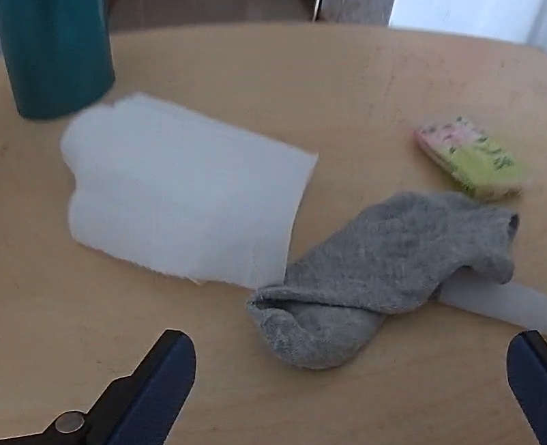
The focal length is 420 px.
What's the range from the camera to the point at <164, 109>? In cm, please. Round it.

It's roughly 22 centimeters from the lens.

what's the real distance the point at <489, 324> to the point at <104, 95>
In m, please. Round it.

My estimate is 0.30 meters.

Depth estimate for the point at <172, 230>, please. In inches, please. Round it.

7 inches from the camera.

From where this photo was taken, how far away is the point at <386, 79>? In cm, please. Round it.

Looks like 33 centimeters.

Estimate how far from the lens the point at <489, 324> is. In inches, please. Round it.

Its depth is about 7 inches.

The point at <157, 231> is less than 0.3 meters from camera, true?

yes

